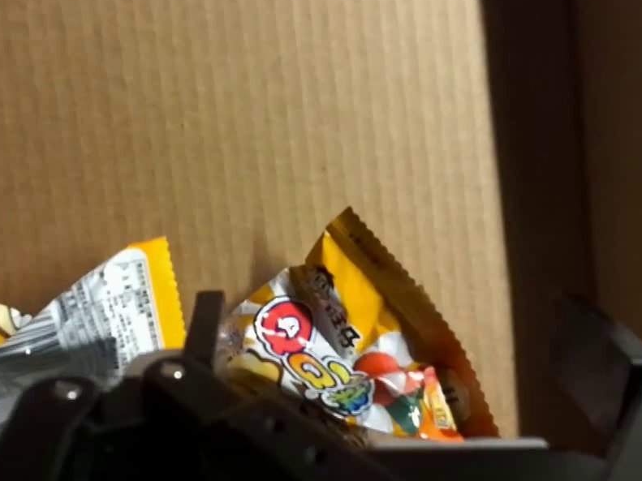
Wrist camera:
Query: Give the depth of the spot at pixel (334, 466) relative to the camera.
Result: Roughly 8.3 cm.
Query: Estimate how far from the lens the spot at pixel (57, 478) is.
Result: Close to 8.3 cm.
Query: What's the depth to the spot at pixel (53, 449)?
Result: Somewhere near 8.9 cm.
